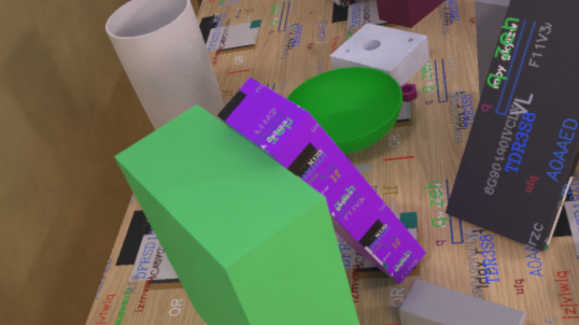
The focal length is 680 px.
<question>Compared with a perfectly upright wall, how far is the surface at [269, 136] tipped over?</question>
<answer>69 degrees</answer>
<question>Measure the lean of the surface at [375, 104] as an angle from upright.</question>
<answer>51 degrees</answer>
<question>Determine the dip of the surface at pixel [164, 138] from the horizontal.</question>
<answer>0 degrees</answer>
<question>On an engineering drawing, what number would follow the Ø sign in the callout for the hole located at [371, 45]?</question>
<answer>2 cm</answer>
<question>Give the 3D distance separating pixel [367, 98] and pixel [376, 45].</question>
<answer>7 cm</answer>
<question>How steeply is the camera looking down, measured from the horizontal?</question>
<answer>40 degrees</answer>
